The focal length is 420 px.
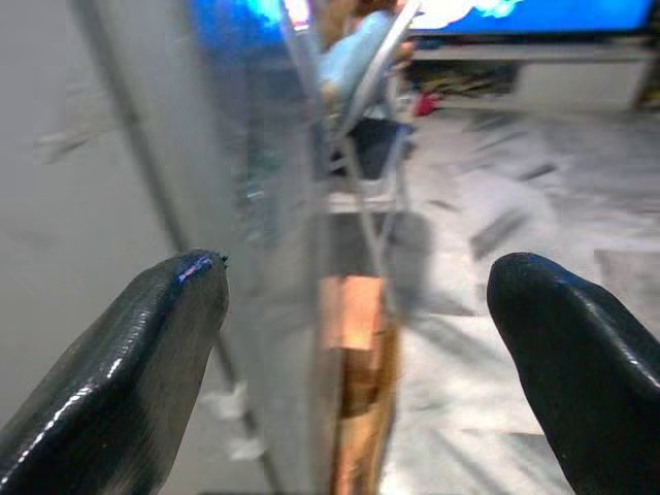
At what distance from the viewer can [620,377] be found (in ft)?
0.201

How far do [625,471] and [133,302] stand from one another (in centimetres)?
8.0

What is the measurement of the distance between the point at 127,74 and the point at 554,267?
17.6cm

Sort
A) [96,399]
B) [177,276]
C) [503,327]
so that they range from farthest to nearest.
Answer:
[503,327]
[177,276]
[96,399]

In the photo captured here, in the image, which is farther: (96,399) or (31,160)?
(31,160)

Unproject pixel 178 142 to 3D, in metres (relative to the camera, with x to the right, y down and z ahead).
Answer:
(-0.072, -0.049, 0.196)

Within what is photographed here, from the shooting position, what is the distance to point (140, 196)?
0.212 metres

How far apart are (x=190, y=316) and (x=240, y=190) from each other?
0.191m

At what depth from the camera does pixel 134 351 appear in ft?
0.200

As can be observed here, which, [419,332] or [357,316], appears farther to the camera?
[419,332]

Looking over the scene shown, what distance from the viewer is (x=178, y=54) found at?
0.620ft

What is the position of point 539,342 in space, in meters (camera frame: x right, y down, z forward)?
(0.041, 0.019, 0.082)

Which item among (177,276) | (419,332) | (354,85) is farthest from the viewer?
(419,332)

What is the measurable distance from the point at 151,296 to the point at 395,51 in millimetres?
832

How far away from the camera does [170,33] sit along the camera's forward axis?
183 millimetres

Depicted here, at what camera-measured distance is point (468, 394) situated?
943mm

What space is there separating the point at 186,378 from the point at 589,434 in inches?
2.80

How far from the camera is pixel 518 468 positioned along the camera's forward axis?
32.37 inches

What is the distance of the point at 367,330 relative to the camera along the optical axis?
0.853m

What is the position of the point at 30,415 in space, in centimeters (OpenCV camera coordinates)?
(-3.9, 2.2, 5.4)

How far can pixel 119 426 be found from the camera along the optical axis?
59 mm

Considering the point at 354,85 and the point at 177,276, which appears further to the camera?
the point at 354,85
